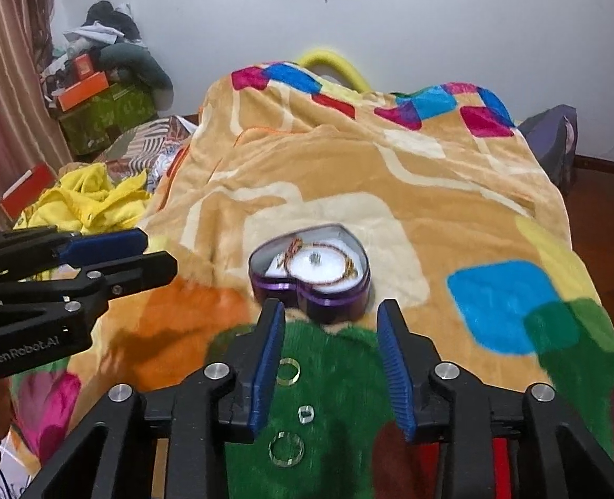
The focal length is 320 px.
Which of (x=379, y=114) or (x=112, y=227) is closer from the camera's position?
(x=112, y=227)

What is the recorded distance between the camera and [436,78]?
1232mm

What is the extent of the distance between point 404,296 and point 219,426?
21.5 cm

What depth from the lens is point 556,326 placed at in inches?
7.89

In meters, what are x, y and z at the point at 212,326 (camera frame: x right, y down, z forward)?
(-0.077, 0.063, 0.253)

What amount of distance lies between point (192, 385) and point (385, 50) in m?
1.495

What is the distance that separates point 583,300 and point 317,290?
246 millimetres

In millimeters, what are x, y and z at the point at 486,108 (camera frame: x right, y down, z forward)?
(405, -316, 605)

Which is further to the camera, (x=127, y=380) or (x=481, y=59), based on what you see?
(x=481, y=59)

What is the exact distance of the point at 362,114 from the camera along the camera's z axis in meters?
0.686

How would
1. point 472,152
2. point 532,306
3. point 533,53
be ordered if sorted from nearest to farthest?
point 532,306 < point 472,152 < point 533,53

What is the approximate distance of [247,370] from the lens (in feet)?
0.274

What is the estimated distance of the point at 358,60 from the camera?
1274 mm

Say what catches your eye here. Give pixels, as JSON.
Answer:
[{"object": "cord bracelet", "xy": [332, 250]}, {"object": "larger ring", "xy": [286, 449]}, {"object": "heart-shaped tin", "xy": [309, 274]}]

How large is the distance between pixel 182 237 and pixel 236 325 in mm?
137

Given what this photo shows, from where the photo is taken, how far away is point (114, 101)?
133.4 centimetres

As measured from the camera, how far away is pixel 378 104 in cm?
75.9

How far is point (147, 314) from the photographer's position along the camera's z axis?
0.235 m
